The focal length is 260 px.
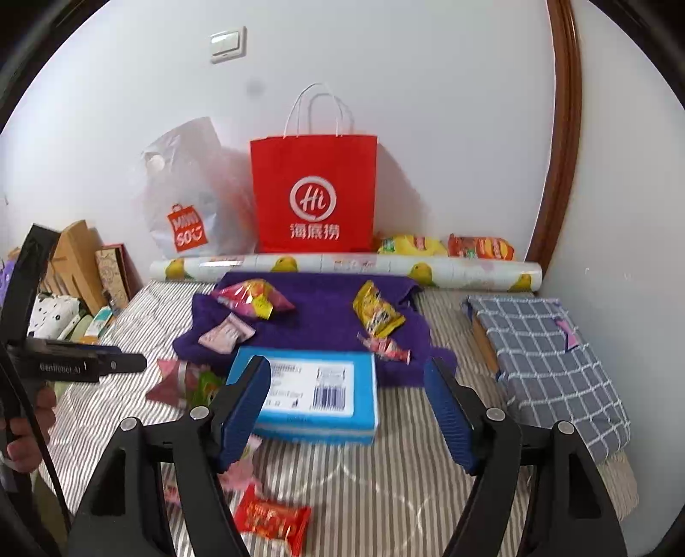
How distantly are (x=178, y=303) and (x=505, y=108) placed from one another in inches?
31.98

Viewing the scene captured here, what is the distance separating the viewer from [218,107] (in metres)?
0.430

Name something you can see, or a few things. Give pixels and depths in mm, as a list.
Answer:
- purple towel [317, 309]: 436 mm
- blue box [317, 389]: 245 mm

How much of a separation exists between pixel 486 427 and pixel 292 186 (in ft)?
1.518

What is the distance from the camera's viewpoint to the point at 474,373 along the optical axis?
332 mm

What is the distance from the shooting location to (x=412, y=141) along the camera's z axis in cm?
48.6

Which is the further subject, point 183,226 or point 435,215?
point 435,215

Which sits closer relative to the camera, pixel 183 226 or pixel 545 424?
pixel 545 424

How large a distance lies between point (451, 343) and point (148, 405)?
454 mm

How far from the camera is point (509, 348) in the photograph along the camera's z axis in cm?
31.6

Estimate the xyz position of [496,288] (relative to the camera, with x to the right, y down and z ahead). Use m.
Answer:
(0.308, -0.008, 0.489)

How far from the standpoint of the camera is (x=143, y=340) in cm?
35.1

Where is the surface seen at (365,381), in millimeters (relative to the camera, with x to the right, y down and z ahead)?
(17, 90, 256)

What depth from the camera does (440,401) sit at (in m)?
0.093

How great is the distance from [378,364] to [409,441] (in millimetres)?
98

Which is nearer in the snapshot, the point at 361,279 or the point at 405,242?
the point at 361,279

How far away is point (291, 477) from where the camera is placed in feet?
0.705

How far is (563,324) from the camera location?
1.200ft
